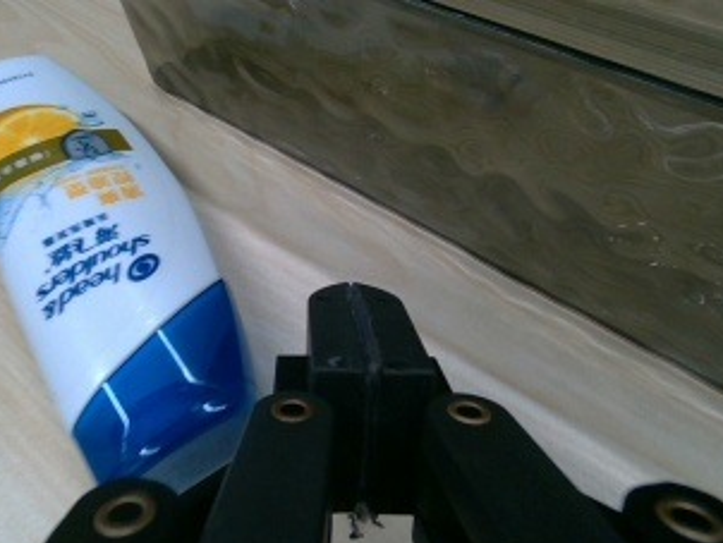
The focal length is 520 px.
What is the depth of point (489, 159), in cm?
13.2
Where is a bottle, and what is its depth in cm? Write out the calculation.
Pixel: (118, 290)
Opposite edges: (16, 307), (198, 227)
Span in the image = sqrt((198 - 16)**2 + (307 - 227)**2) = 199 px
True span ~ 5.7 cm
Depth = focal length * true span / span in the image = 520 * 5.7 / 199 = 14.9 cm
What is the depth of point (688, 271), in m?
0.118
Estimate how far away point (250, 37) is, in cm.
15.9
